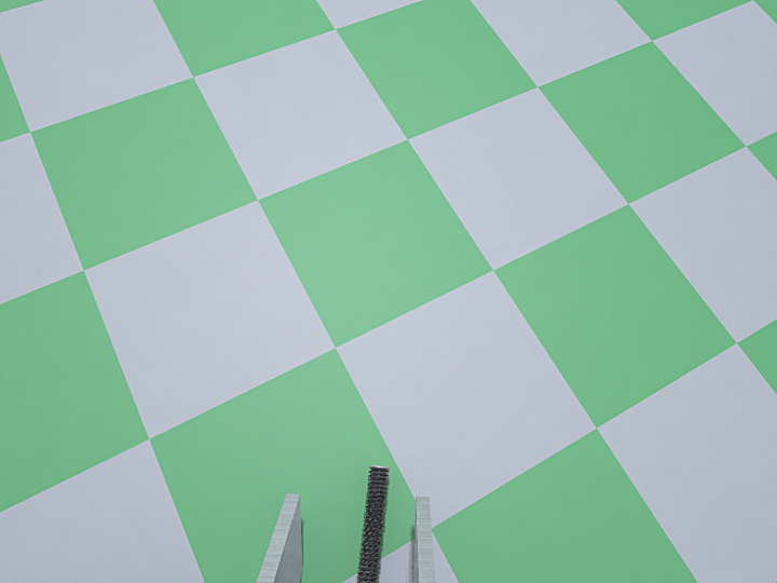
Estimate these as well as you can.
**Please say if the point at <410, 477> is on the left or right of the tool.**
right

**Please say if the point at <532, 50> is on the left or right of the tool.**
right

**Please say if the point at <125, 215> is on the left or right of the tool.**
left

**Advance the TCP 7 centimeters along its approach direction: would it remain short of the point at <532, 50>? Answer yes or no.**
yes

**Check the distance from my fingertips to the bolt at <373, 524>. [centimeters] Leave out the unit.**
0.4

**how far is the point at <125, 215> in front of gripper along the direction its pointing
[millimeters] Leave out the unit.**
55

